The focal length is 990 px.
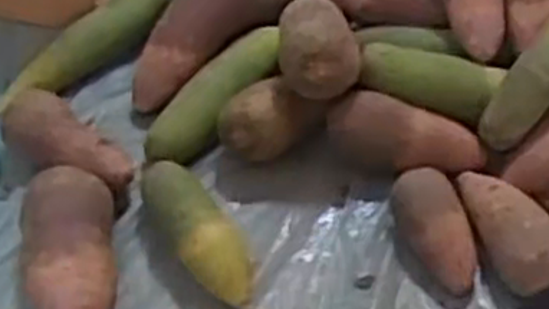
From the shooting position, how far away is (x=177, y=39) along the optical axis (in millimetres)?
942

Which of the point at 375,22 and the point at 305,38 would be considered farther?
the point at 375,22

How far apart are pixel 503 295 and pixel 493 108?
0.571 ft

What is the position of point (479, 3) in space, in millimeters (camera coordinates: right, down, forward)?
(194, -143, 922)

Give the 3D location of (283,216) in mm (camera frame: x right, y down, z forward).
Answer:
(9, 56, 895)

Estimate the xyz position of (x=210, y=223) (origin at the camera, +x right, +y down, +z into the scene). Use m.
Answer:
(-0.053, 0.057, 0.822)

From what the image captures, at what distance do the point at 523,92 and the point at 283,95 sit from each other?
0.216m

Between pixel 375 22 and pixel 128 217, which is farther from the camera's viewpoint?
pixel 375 22

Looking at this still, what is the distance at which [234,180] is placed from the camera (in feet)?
2.958

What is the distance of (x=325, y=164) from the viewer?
3.000 ft

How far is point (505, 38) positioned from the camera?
0.924 meters

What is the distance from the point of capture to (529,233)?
0.800 m

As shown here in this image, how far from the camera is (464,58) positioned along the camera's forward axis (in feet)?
3.067

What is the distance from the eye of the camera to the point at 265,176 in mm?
907

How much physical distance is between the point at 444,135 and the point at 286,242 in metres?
0.174

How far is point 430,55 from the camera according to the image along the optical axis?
92.6cm

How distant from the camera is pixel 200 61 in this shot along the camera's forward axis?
950 mm

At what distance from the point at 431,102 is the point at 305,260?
0.640 ft

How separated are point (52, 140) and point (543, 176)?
0.441m

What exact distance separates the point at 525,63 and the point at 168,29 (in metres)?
0.335
